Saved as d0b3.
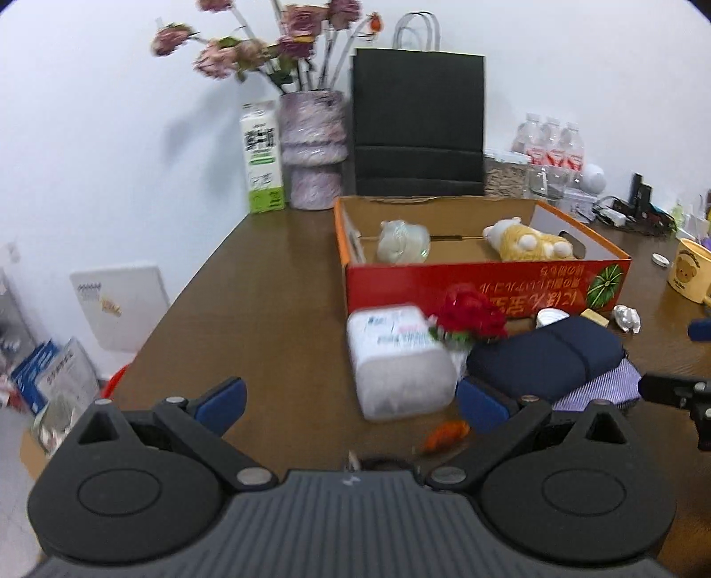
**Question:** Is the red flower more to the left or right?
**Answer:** Right

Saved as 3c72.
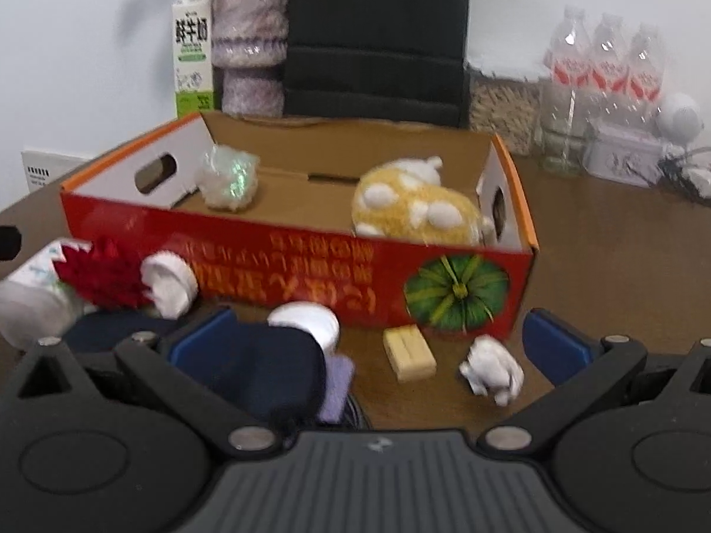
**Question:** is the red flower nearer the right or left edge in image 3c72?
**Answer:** Left

